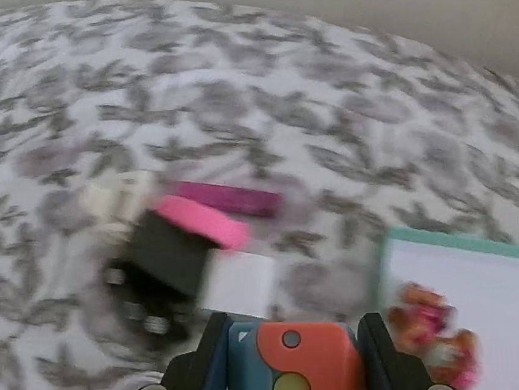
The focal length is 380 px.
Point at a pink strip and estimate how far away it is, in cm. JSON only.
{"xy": [186, 213], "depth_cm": 22.7}
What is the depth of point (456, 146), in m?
0.343
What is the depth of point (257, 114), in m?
0.338
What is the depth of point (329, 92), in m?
0.364
